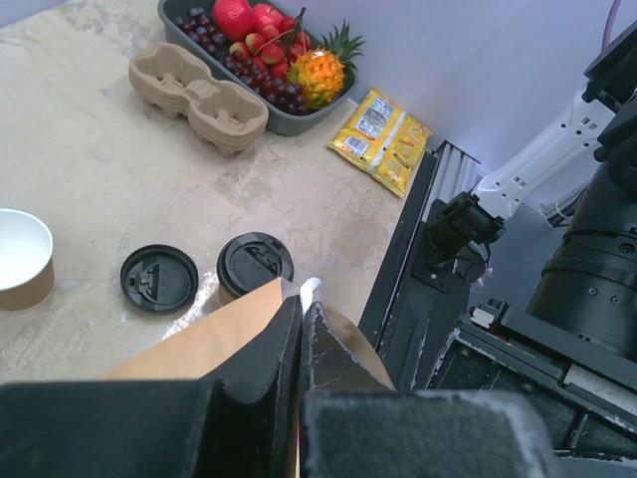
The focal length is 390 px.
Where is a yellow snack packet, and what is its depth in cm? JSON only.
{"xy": [381, 139], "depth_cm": 76.8}
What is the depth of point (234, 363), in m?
0.084
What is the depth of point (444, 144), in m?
0.882
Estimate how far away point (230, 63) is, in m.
0.698
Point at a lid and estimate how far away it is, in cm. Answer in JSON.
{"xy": [157, 276], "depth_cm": 48.7}
